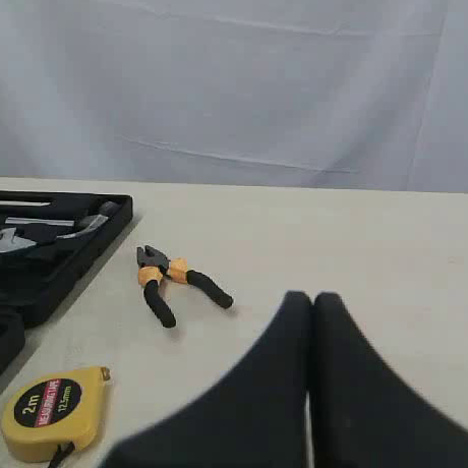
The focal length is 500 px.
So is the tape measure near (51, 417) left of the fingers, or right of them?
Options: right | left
left
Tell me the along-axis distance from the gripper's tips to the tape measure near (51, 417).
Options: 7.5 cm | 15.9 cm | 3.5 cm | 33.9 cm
15.9 cm
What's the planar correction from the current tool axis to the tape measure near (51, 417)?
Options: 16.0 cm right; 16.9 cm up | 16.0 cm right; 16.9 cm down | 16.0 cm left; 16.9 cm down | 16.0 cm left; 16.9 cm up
16.0 cm left; 16.9 cm down
